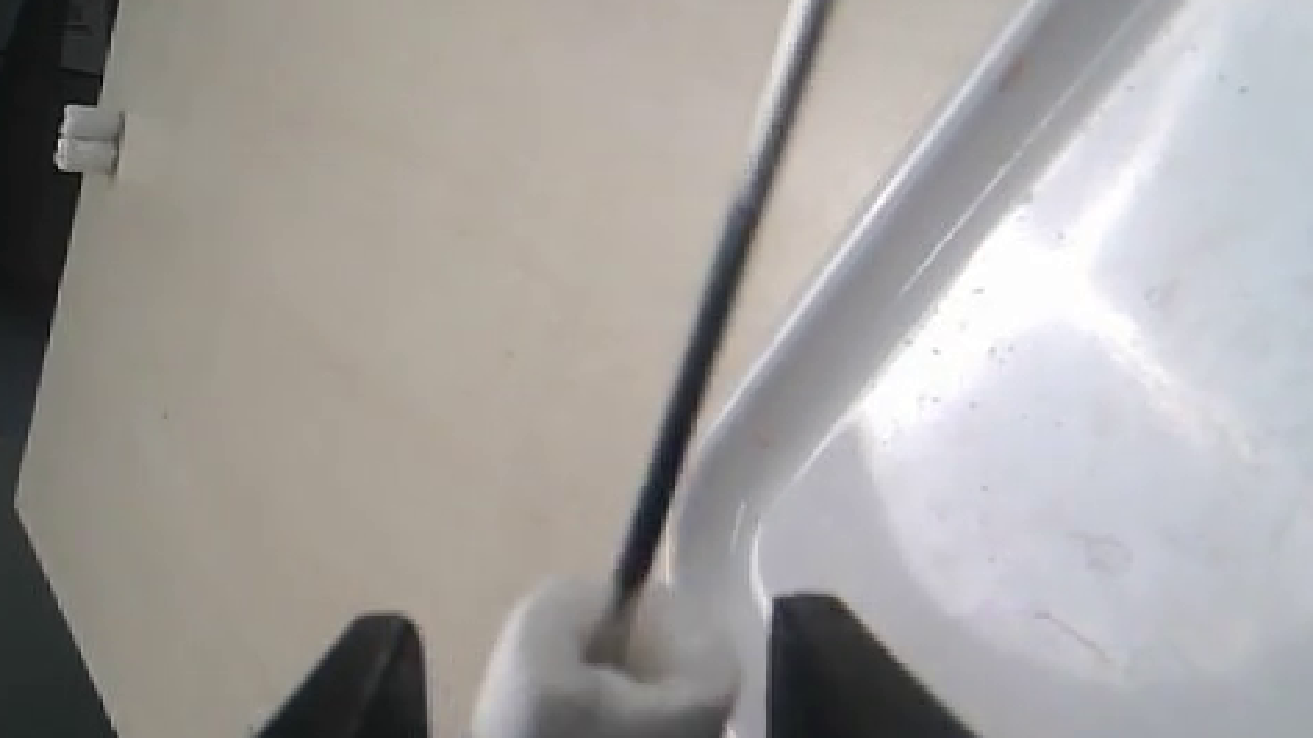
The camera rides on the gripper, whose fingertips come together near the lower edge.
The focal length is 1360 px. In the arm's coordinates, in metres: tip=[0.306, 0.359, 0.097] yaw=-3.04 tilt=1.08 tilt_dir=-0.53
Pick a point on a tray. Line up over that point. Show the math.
Tray: at (1031, 92)
Going straight down, the gripper lands at: (1286, 697)
Error right in the image ≈ -0.033 m
Error up in the image ≈ 0.094 m
Image right, in the arm's axes = (cos(yaw), sin(yaw)) = (cos(-3.04), sin(-3.04)) = (-0.995, -0.101)
Image up, in the arm's axes = (-sin(yaw), cos(yaw)) = (0.101, -0.995)
Move = error right · image right + error up · image up = -0.033 · (-0.995, -0.101) + 0.094 · (0.101, -0.995) = (0.042, -0.090) m
Goal = tip + move = (0.306, 0.359) + (0.042, -0.090) = (0.348, 0.269) m
Length of the move = √(0.042² + (-0.090)²) = 0.099 m
Lined up to begin with (within 0.02 m)? 0.099 ≥ 0.02, so no
